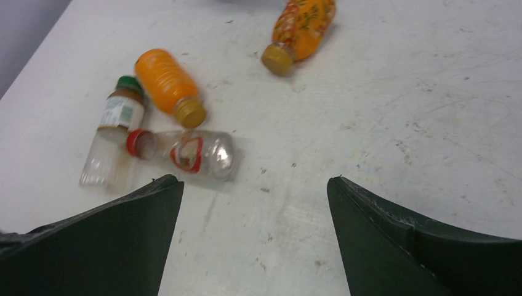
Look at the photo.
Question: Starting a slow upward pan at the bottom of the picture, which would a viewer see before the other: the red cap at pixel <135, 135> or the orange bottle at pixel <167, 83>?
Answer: The red cap.

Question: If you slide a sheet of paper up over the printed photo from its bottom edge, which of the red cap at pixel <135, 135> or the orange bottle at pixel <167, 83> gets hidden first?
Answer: The red cap.

